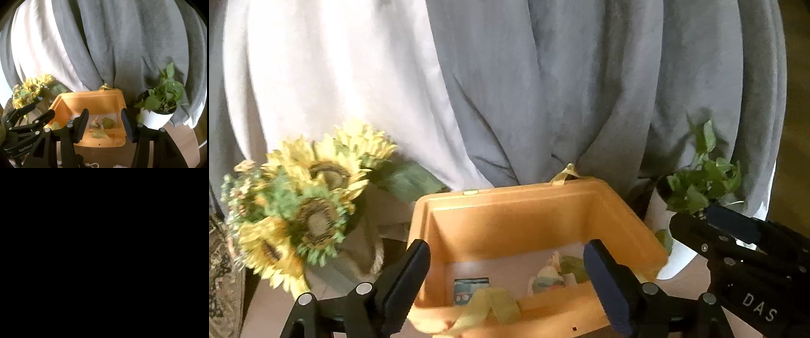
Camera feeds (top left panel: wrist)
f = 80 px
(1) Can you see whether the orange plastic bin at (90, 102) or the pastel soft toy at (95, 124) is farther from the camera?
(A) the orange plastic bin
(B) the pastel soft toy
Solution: (A) the orange plastic bin
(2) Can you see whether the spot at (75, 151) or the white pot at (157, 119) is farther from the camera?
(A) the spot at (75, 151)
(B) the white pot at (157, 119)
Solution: (A) the spot at (75, 151)
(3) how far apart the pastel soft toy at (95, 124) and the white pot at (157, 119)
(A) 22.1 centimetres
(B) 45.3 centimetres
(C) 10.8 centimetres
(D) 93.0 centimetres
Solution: (A) 22.1 centimetres
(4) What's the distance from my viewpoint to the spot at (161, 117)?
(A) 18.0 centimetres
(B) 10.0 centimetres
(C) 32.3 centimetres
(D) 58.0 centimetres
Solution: (A) 18.0 centimetres
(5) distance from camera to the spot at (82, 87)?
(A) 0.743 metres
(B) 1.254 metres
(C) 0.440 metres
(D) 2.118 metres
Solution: (C) 0.440 metres
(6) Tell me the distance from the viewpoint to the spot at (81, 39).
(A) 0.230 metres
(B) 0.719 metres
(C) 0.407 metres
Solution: (A) 0.230 metres
